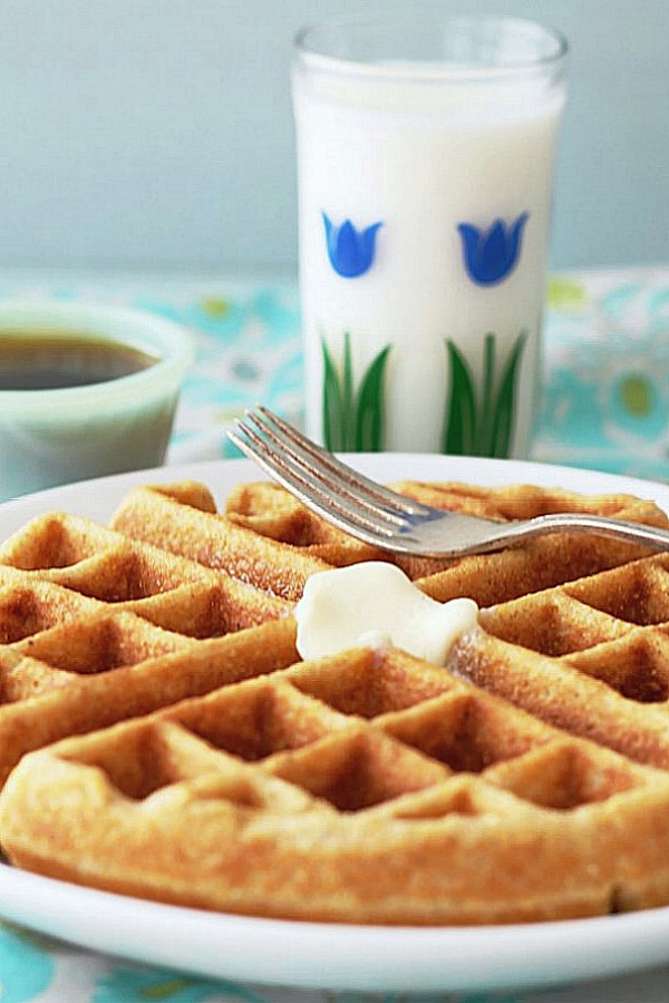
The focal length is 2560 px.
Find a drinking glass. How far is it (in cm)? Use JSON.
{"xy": [426, 229], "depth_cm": 65.8}
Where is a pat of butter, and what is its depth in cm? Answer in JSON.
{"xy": [377, 614], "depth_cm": 51.8}
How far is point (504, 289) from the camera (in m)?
0.673
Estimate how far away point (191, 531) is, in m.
0.561
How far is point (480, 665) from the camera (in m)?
0.511
